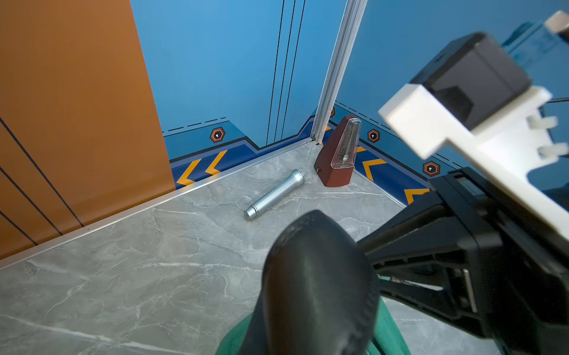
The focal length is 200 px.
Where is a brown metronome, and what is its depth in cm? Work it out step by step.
Position in the image: (335, 163)
Opposite edges: (328, 186), (348, 114)
Size in pixels = sqrt((348 - 328)^2 + (186 - 114)^2) = 75 px
True size: about 20.9 cm
Distance from the camera = focal length * true size / size in pixels = 200 * 20.9 / 75 = 55.7 cm
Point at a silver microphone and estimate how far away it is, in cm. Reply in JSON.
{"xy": [295, 180], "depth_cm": 58.3}
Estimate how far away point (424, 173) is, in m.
0.628
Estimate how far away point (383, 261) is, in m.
0.133
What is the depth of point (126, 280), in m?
0.367
